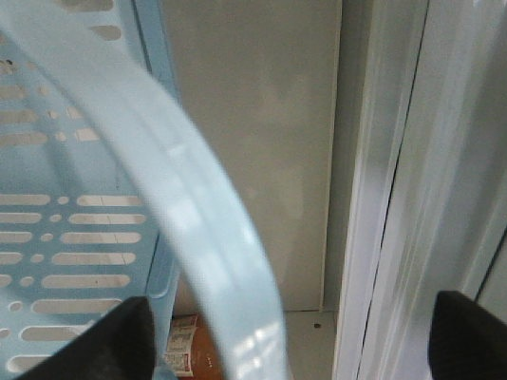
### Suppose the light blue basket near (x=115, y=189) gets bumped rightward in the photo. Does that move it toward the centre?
Yes.

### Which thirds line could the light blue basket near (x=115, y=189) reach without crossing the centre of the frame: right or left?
Left.

